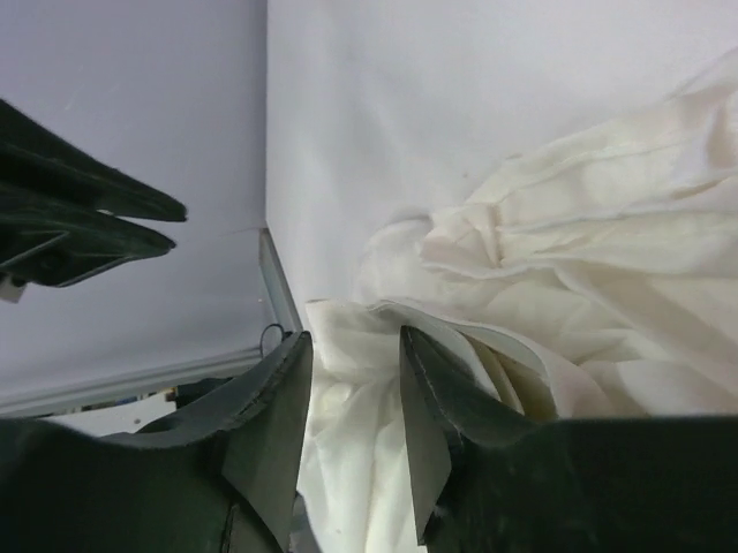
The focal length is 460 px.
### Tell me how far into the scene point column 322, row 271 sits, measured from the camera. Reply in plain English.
I'd estimate 41.1cm.

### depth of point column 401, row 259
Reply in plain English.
Somewhere near 24.2cm.

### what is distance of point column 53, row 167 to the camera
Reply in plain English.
About 16.7cm.

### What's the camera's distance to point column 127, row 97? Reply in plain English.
Approximately 50.5cm.

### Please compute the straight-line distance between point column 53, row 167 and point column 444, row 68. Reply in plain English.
Roughly 15.6cm.

